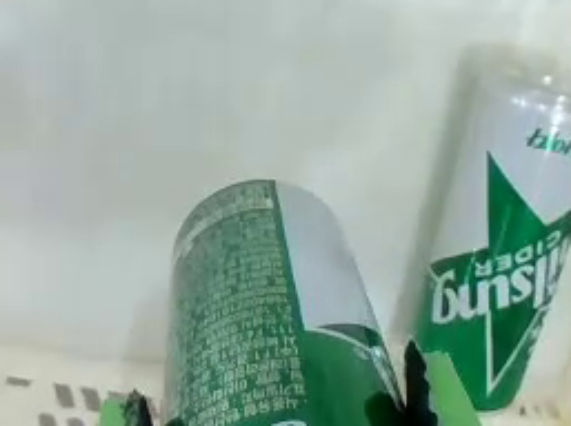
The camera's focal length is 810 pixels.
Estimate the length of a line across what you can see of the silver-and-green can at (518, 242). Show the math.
True size ≈ 5.0 cm
Edge pixels: (440, 220), (564, 255)
Size in pixels = √((564 − 440)² + (255 − 220)²) = 129 px
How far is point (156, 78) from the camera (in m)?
0.304
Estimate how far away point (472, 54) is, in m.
0.307
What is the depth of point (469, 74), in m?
0.309
